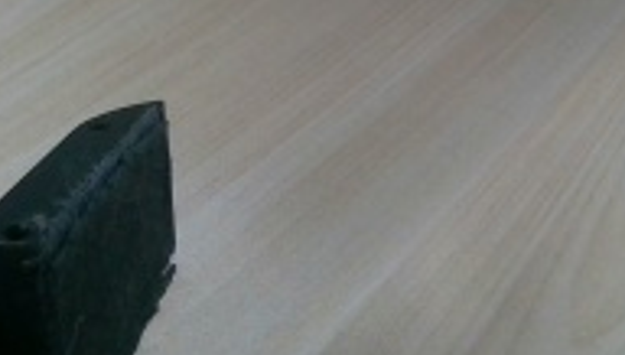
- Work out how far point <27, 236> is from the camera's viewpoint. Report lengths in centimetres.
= 6.8
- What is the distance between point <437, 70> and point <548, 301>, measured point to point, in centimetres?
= 6.8
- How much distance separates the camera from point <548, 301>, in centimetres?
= 15.4
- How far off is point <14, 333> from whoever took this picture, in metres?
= 0.070
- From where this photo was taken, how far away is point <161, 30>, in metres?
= 0.191
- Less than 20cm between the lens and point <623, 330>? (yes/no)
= Yes
